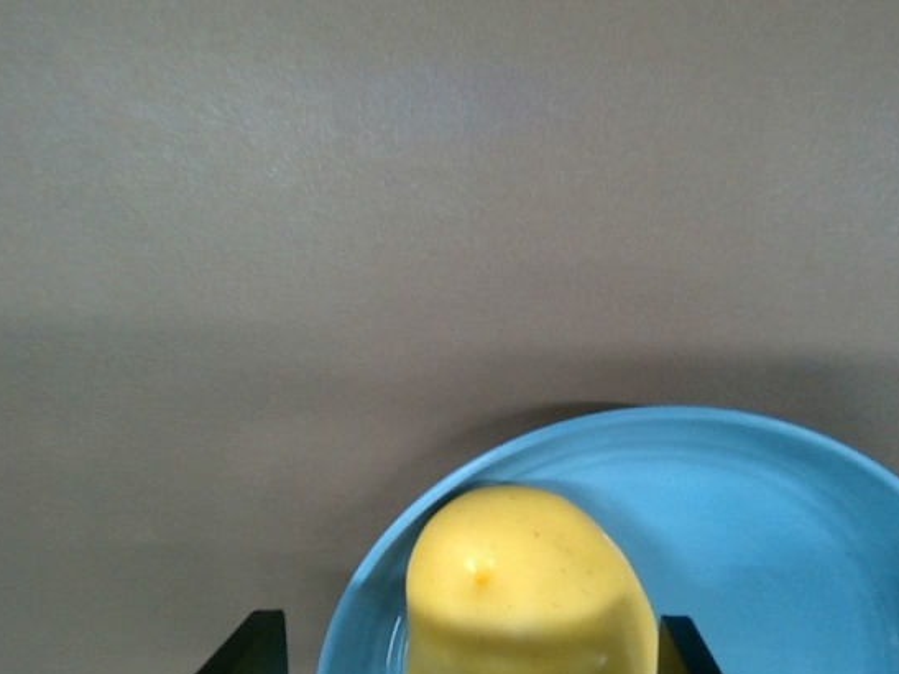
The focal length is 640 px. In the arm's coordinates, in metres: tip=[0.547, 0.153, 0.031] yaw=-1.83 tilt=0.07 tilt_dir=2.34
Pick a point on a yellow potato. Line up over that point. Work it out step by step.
Yellow potato: pixel (526, 643)
Spot straight below the gripper: (478, 628)
Gap right in the picture ≈ 0.013 m
Gap up in the picture ≈ 0.005 m (as if seen from straight overhead; perspective puts the point's pixel below the landing spot)
Picture right, in the arm's axes = (cos(yaw), sin(yaw)) = (cos(-1.83), sin(-1.83)) = (-0.256, -0.967)
Picture up, in the arm's axes = (-sin(yaw), cos(yaw)) = (0.967, -0.256)
Move = gap right * picture right + gap up * picture up = 0.013 * (-0.256, -0.967) + 0.005 * (0.967, -0.256) = (0.002, -0.014) m
New position = tip + move = (0.547, 0.153) + (0.002, -0.014) = (0.549, 0.139) m
Distance to move = sqrt(0.002^2 + (-0.014)^2) = 0.014 m
Lined up already (within 0.02 m)? 0.014 < 0.02, so yes
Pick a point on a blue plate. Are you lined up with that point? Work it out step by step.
Blue plate: pixel (814, 561)
Spot straight below the gripper: (478, 628)
Gap right in the picture ≈ 0.099 m
Gap up in the picture ≈ 0.006 m
Picture right, in the arm's axes = (cos(yaw), sin(yaw)) = (cos(-1.83), sin(-1.83)) = (-0.256, -0.967)
Picture up, in the arm's axes = (-sin(yaw), cos(yaw)) = (0.967, -0.256)
Move = gap right * picture right + gap up * picture up = 0.099 * (-0.256, -0.967) + 0.006 * (0.967, -0.256) = (-0.020, -0.097) m
New position = tip + move = (0.547, 0.153) + (-0.020, -0.097) = (0.527, 0.056) m
Distance to move = sqrt((-0.020)^2 + (-0.097)^2) = 0.099 m
Lined up (within 0.02 m)? 0.099 >= 0.02, so no
